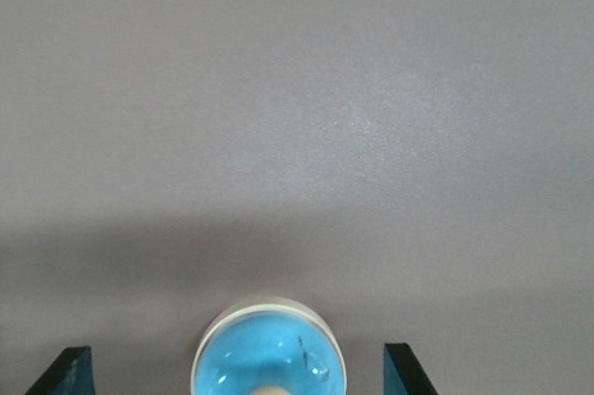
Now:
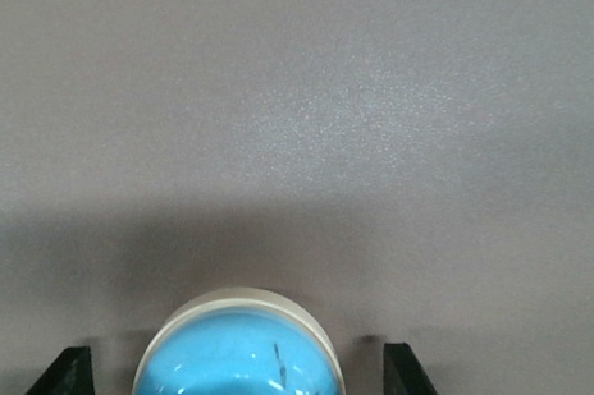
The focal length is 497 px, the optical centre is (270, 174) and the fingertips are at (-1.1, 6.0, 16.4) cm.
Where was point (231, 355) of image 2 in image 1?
[268, 345]
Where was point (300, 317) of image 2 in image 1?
[313, 318]
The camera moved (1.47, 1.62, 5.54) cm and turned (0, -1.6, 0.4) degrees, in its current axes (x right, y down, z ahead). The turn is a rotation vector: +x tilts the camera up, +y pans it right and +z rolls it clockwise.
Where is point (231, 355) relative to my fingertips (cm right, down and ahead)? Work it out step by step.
Same point in image 1: (268, 345)
Lens distortion: small
Without the rotation = (268, 345) rotated by (0, 1.6, -0.4) degrees = (283, 345)
Shift in x = 283 - 231 = 52 px
Pixels from centre = 283 - 270 = 13 px
Depth = (focal length * move right - pixels from centre * move ahead) / shift = (497 * 1.47 - 13 * 5.54) / 52 = (730.59 - 72.02) / 52 = 658.57 / 52 = 12.7 cm
Right of the camera = (x - centre x) * depth / focal length = (231 - 270) * 12.7 / 497 = -1.0 cm
Down from the camera = (y - centre y) * depth / focal length = (355 - 174) * 12.7 / 497 = 4.6 cm
From the fingertips = (right, down, depth) - fingertips = (-1.0, 4.6, 12.7) - (-1.1, 6.0, 16.4) = (0.1, -1.4, -3.7) cm
Between the fingers? maybe
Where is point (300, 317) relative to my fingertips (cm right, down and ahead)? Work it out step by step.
Same point in image 1: (313, 318)
Lens distortion: small
Without the rotation = (313, 318) rotated by (0, 1.6, -0.4) degrees = (328, 318)
Shift in x = 328 - 300 = 28 px
Pixels from centre = 328 - 270 = 58 px
Depth = (focal length * move right - pixels from centre * move ahead) / shift = (497 * 1.47 - 58 * 5.54) / 28 = (730.59 - 321.32) / 28 = 409.27 / 28 = 14.6 cm
Right of the camera = (x - centre x) * depth / focal length = (300 - 270) * 14.6 / 497 = 0.9 cm
Down from the camera = (y - centre y) * depth / focal length = (317 - 174) * 14.6 / 497 = 4.2 cm
From the fingertips = (right, down, depth) - fingertips = (0.9, 4.2, 14.6) - (-1.1, 6.0, 16.4) = (2.0, -1.8, -1.8) cm
Between the fingers? no
